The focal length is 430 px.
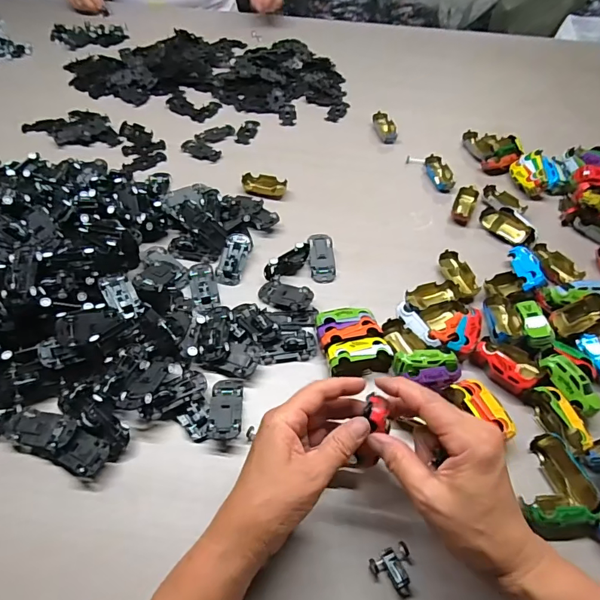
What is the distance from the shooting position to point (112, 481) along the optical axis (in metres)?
0.371

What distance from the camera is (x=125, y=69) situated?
2.550 ft

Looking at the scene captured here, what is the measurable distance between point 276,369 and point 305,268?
0.463 feet

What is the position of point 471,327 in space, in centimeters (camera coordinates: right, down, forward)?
(18.0, 2.9, 44.9)

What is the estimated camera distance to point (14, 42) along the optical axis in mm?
858

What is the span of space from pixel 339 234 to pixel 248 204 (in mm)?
128

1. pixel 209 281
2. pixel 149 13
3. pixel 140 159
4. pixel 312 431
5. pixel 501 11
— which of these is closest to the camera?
pixel 312 431

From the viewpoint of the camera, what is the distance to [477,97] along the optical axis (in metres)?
0.846

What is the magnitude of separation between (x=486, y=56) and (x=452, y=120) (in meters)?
0.192

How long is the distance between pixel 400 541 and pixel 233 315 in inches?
10.30

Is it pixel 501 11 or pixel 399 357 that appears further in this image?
pixel 501 11

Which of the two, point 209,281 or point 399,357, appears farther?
point 209,281

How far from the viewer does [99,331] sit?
1.360 feet

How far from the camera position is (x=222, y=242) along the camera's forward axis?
1.732ft

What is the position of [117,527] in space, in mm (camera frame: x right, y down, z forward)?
(-152, 190, 356)

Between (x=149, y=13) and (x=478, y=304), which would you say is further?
(x=149, y=13)

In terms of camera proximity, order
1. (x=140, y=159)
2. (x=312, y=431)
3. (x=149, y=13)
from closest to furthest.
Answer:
(x=312, y=431) < (x=140, y=159) < (x=149, y=13)

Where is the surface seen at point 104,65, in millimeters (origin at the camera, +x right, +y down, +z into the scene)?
(-368, -443, 808)

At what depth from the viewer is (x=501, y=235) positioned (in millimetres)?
574

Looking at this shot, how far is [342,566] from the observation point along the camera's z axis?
33.4cm

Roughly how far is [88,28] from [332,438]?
1.012 m

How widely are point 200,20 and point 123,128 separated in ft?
1.537

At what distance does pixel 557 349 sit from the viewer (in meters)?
0.433
